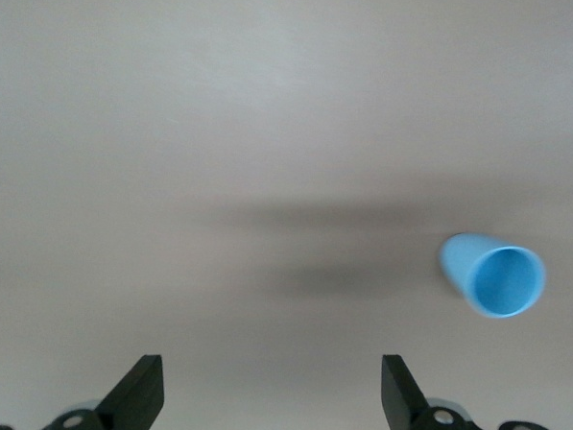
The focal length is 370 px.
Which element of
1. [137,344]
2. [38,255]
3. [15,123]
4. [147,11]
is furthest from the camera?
[137,344]

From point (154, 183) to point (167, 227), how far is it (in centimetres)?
5.8

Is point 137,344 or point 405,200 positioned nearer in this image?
point 405,200

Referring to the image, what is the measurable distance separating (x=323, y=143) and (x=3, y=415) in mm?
607

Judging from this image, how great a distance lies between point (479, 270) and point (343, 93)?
0.937ft

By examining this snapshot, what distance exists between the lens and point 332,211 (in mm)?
469

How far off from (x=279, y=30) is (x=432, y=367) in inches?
19.47

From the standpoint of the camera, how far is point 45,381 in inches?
21.18

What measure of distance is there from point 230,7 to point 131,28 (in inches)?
4.39

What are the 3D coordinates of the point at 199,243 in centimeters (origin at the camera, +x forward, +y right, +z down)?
(48.1, -11.2, 3.7)

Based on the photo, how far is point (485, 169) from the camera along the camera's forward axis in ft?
1.489

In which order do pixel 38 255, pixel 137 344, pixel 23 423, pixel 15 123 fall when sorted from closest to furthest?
pixel 15 123 < pixel 38 255 < pixel 137 344 < pixel 23 423

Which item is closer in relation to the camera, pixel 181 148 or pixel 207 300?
pixel 181 148

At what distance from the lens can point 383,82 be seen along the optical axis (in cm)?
42.8

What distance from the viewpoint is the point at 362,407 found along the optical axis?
551 millimetres

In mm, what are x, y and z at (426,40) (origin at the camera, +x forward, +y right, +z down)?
(416, 158, -196)

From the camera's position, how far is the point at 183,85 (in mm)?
430

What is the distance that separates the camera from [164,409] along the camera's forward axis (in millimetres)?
548

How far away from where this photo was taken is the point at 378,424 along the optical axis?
1.832 ft

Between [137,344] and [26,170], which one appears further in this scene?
[137,344]

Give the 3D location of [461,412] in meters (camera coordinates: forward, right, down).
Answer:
(0.552, 0.268, 0.302)

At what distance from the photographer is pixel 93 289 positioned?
0.499m

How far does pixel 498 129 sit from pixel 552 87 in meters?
0.074
